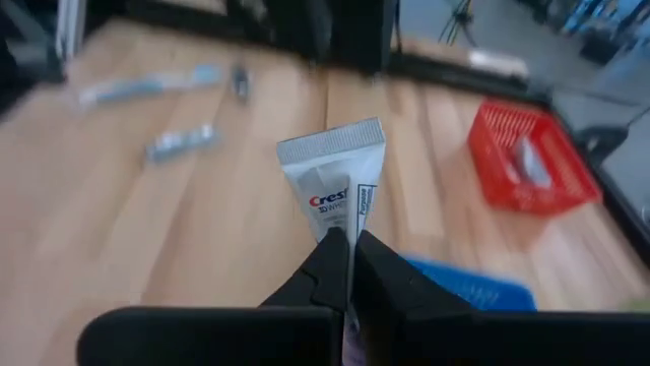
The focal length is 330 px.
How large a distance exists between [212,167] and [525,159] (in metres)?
0.39

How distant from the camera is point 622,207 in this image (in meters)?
0.42

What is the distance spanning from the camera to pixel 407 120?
0.48 meters

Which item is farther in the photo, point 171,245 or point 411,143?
point 411,143

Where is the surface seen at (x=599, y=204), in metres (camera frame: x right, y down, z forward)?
(0.377, 0.027, 0.444)

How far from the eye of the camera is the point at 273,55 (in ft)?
1.70

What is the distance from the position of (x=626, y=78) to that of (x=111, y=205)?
4425 millimetres

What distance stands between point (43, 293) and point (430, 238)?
33.4 cm

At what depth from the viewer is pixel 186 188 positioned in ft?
1.06

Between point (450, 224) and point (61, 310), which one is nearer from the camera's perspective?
point (61, 310)

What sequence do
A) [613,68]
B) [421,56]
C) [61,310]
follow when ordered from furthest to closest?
1. [613,68]
2. [421,56]
3. [61,310]

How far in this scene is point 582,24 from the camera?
3716mm

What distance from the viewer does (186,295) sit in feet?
0.84

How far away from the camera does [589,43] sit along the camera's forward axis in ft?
11.12

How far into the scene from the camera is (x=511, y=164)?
45.7 cm

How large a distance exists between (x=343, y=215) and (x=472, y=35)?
11.942 feet

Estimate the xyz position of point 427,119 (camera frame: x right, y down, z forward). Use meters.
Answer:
(0.156, -0.097, 0.490)
